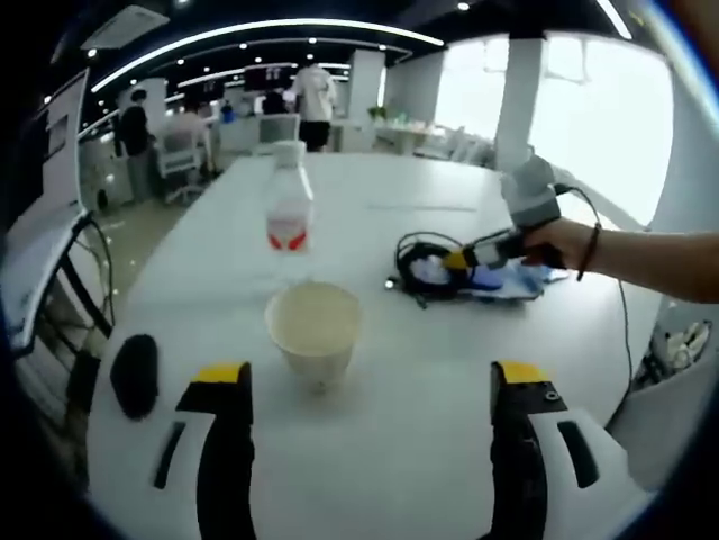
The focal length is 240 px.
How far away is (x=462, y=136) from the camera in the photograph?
2.31 meters

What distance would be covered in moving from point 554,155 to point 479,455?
2951 mm

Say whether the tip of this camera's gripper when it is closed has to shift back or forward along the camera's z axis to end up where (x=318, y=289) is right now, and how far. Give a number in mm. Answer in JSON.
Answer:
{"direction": "forward", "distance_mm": 64}

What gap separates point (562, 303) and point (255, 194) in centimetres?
71.1

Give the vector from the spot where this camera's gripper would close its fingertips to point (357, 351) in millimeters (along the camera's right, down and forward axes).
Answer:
(-8, 38, 105)

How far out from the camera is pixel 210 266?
305 millimetres

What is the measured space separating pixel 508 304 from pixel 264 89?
3299 mm

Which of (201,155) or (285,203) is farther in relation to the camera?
(201,155)

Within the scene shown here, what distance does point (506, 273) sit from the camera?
350mm

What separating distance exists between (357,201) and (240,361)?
430 mm

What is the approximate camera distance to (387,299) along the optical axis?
295 millimetres

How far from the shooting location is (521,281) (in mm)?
329

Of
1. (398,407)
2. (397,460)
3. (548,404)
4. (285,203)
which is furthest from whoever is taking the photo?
(285,203)

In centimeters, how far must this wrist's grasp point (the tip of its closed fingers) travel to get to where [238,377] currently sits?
6.7

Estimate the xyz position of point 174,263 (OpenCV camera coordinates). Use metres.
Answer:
(-0.317, 0.000, 0.295)

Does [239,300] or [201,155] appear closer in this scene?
[239,300]

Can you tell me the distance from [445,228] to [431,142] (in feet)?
9.84

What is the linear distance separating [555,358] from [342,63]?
6926 mm

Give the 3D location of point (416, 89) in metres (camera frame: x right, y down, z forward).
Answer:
(1.078, -3.935, 4.274)

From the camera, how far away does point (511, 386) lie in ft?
0.25

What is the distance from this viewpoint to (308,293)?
18.7 cm

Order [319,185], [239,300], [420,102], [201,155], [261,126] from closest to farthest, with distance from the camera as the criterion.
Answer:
1. [239,300]
2. [319,185]
3. [261,126]
4. [201,155]
5. [420,102]

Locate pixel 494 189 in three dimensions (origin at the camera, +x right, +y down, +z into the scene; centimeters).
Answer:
(51.8, -30.3, 84.7)

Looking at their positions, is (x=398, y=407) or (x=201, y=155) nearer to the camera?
(x=398, y=407)

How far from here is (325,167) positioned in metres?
0.78

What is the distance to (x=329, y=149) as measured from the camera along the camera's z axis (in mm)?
2920

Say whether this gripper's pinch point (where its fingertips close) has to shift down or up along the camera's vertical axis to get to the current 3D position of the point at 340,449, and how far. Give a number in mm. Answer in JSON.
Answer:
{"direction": "down", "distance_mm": 98}
